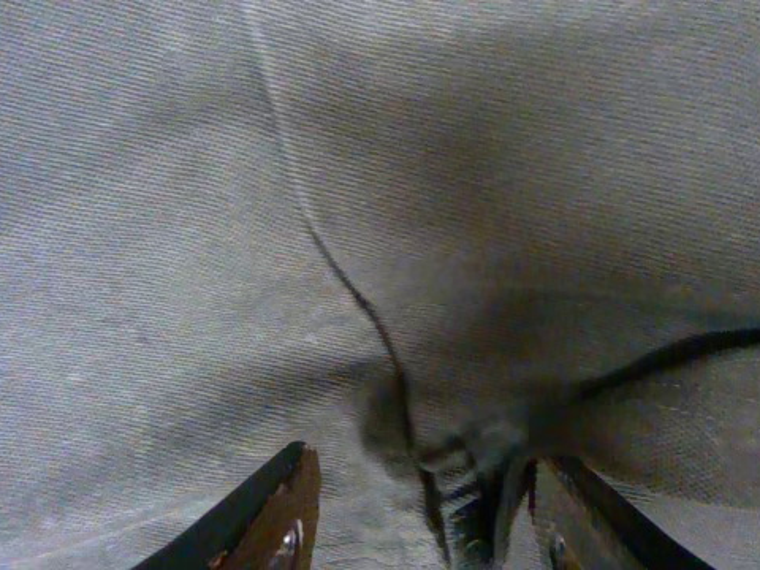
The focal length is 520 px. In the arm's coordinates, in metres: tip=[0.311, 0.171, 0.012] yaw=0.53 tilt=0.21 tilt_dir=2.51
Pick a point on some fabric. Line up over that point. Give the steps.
Fabric: at (594, 179)
Going straight down, the gripper lands at: (427, 435)
Error right in the image ≈ 0.031 m
Error up in the image ≈ 0.053 m
Image right, in the arm's axes = (cos(yaw), sin(yaw)) = (cos(0.53), sin(0.53)) = (0.863, 0.506)
Image up, in the arm's axes = (-sin(yaw), cos(yaw)) = (-0.506, 0.863)
Move = error right × image right + error up × image up = 0.031 × (0.863, 0.506) + 0.053 × (-0.506, 0.863) = (0.000, 0.061) m
Goal = tip + move = (0.311, 0.171) + (0.000, 0.061) = (0.311, 0.232) m
Distance to move = √(0.000² + 0.061²) = 0.061 m
Lined up to begin with (within 0.02 m)? 0.061 ≥ 0.02, so no
